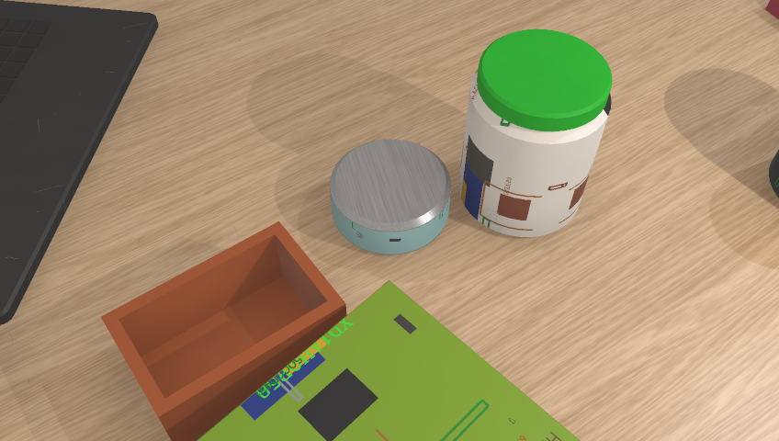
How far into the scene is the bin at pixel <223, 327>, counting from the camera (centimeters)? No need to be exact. 49
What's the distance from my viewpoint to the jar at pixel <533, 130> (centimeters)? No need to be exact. 46
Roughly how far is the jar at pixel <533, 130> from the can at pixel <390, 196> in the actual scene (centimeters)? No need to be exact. 11
